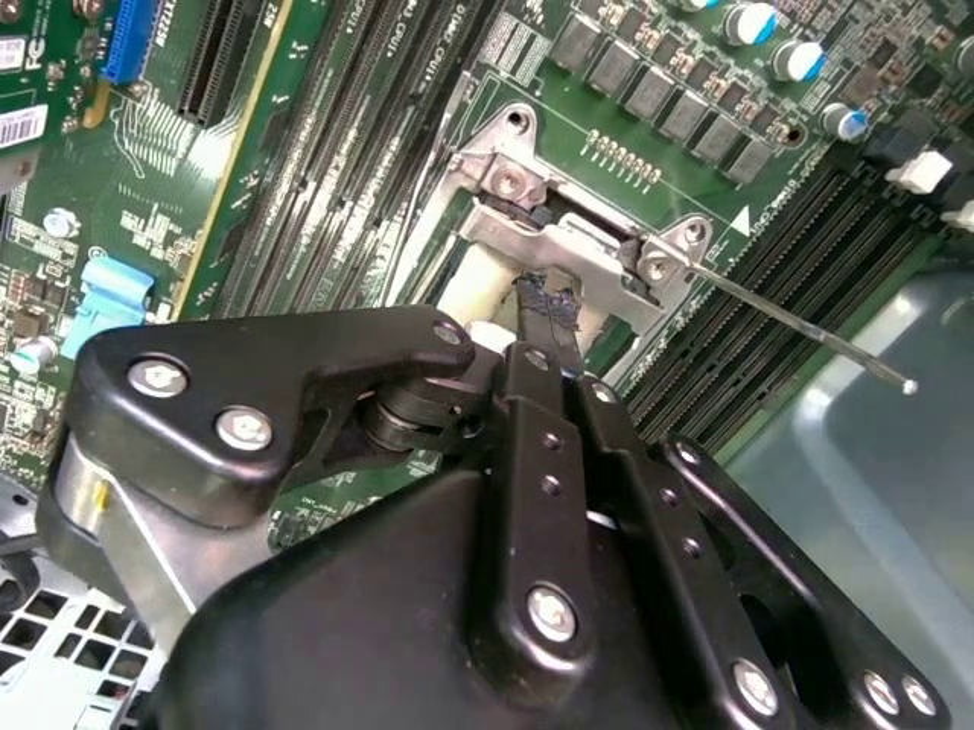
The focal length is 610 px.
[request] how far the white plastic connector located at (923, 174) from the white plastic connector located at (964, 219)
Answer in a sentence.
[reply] I'd say 20 mm.
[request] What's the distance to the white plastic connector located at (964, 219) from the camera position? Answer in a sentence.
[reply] The depth is 143 mm.
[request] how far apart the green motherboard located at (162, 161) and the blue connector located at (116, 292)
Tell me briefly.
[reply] Estimated: 39 mm.
